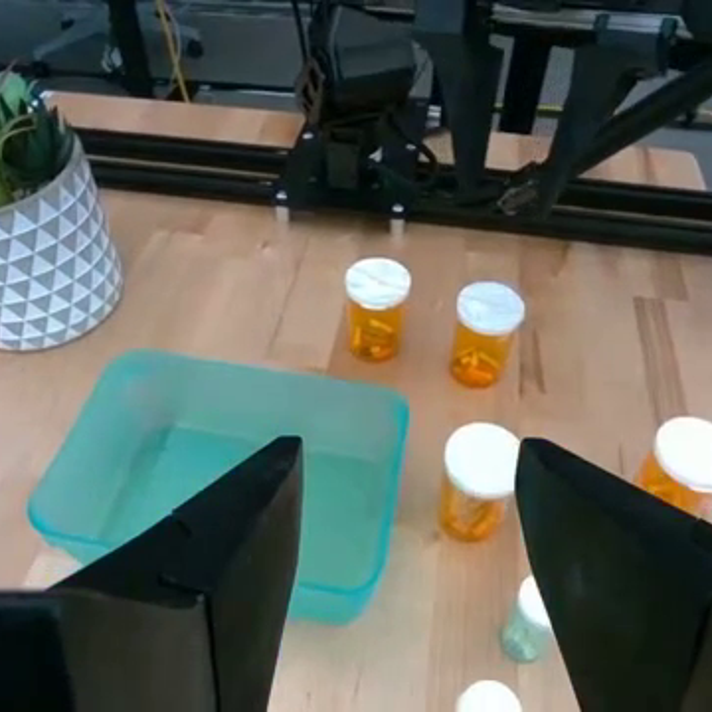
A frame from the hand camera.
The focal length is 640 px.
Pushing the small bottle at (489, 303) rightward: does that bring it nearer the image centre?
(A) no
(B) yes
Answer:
(A)
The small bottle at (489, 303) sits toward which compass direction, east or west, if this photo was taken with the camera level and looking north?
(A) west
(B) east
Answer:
(B)
